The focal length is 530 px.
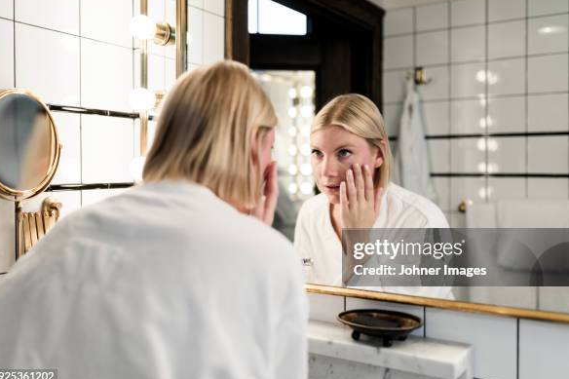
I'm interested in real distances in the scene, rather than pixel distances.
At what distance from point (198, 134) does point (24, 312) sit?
1.12 ft

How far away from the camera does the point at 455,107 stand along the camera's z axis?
112 cm

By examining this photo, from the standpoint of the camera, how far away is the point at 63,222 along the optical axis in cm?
78

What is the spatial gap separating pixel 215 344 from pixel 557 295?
729 mm

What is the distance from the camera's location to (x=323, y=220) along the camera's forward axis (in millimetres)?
1258

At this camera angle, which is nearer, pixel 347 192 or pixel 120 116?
pixel 347 192

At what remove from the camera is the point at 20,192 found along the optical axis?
1.18 metres

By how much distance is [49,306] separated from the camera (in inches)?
27.8

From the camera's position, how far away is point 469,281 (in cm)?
112

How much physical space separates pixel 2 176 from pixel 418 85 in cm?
93

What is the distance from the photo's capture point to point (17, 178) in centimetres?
118

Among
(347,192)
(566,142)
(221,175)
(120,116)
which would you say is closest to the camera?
(221,175)

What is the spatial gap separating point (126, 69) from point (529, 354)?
119 centimetres

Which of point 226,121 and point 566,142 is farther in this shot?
point 566,142

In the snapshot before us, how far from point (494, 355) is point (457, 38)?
26.4 inches

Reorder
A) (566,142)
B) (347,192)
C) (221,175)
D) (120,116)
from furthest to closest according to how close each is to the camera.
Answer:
(120,116)
(347,192)
(566,142)
(221,175)

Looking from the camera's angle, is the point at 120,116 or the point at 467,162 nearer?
the point at 467,162

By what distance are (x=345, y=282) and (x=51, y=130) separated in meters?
0.78

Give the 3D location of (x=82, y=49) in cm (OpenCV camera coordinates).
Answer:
(-50, -35, 132)

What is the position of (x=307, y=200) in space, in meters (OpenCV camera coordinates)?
(0.06, 0.03, 1.29)

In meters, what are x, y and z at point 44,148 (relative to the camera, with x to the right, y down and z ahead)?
(-0.56, -0.09, 1.24)

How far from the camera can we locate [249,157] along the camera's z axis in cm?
84

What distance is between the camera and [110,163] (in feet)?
4.60
